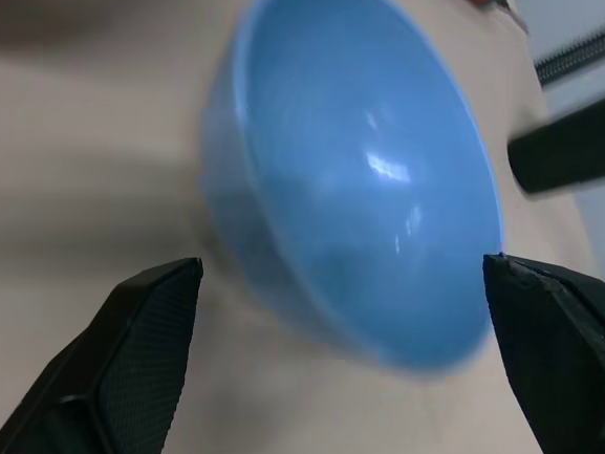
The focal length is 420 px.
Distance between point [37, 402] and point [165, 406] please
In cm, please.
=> Just about 2.5 cm.
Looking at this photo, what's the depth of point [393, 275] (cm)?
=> The camera is 20.1 cm from point [393, 275].
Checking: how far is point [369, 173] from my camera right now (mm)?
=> Roughly 210 mm from the viewpoint.
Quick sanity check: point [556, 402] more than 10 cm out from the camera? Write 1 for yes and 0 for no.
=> 0
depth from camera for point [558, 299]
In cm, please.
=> Depth: 6.9 cm.
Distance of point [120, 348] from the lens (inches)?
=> It's about 2.5 in away.
